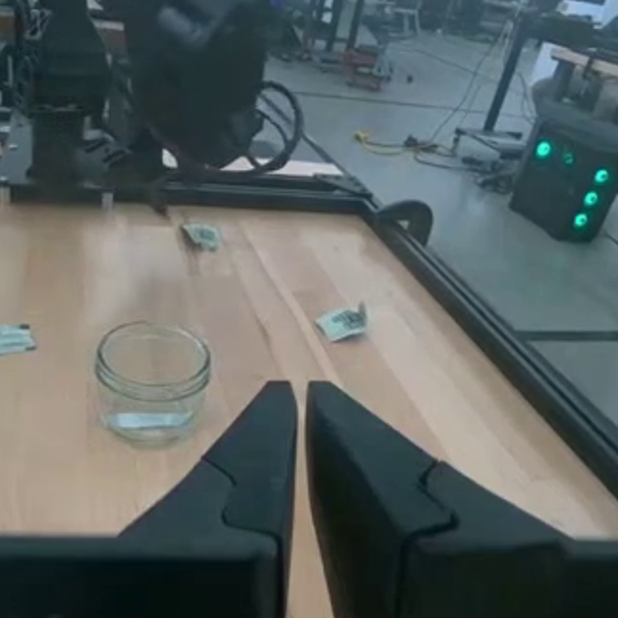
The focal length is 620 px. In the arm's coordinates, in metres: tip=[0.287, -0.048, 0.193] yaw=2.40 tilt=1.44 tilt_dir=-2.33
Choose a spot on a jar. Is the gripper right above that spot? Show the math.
Jar: pixel (152, 356)
Spot straight below the gripper: below the picture
Error right in the picture ≈ -0.046 m
Error up in the picture ≈ 0.253 m
Picture right, in the arm's axes = (cos(yaw), sin(yaw)) = (cos(2.40), sin(2.40)) = (-0.737, 0.675)
Picture up, in the arm's axes = (-sin(yaw), cos(yaw)) = (-0.675, -0.737)
Move = error right × picture right + error up × picture up = -0.046 × (-0.737, 0.675) + 0.253 × (-0.675, -0.737) = (-0.137, -0.218) m
Goal = tip + move = (0.287, -0.048) + (-0.137, -0.218) = (0.150, -0.266) m
Distance to move = √((-0.137)² + (-0.218)²) = 0.257 m
Lined up (within 0.02 m)? 0.257 ≥ 0.02, so no
